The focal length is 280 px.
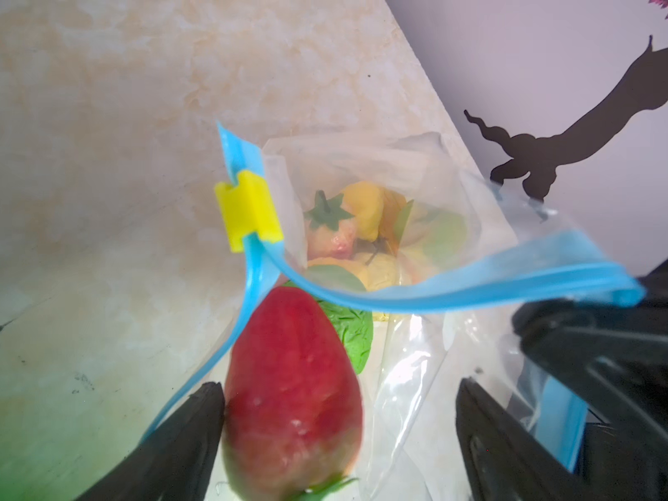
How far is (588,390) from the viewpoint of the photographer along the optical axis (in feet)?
0.259

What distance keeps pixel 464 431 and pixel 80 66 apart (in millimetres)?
343

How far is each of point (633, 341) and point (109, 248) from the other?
0.283m

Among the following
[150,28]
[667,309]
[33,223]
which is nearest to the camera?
[667,309]

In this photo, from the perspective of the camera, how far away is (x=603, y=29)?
349mm

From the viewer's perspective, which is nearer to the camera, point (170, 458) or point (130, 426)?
point (170, 458)

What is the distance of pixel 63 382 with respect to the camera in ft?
0.624

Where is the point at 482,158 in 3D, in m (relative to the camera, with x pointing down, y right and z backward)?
(-0.169, 0.292, -0.537)

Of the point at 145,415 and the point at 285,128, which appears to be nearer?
the point at 145,415

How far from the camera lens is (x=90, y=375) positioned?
197 mm

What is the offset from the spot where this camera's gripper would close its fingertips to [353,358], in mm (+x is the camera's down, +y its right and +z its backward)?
(9, 11, -61)

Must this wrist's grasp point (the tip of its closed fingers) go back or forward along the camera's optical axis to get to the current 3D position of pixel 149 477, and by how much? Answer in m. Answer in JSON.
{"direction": "back", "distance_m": 0.034}

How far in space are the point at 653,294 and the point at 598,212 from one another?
53.3cm

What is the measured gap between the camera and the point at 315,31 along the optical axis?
1.170 ft

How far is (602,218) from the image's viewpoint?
1.496 feet

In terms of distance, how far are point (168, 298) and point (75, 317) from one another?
0.185 feet

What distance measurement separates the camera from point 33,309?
189 millimetres

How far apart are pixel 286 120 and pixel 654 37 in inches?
18.02

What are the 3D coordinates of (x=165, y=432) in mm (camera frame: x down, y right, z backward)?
(42, -42, -71)

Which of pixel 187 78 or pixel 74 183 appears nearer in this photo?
pixel 74 183

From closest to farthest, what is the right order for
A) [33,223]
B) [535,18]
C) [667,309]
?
[667,309], [33,223], [535,18]

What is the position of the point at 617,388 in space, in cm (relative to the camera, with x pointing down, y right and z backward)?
(3.5, 7.7, -7.6)

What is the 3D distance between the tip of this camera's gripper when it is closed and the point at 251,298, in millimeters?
43

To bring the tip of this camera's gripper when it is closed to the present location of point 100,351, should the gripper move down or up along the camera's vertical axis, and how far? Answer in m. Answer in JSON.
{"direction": "down", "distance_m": 0.019}

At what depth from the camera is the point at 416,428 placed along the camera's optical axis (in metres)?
0.319

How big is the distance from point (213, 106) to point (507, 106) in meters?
0.468

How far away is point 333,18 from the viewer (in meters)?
0.377
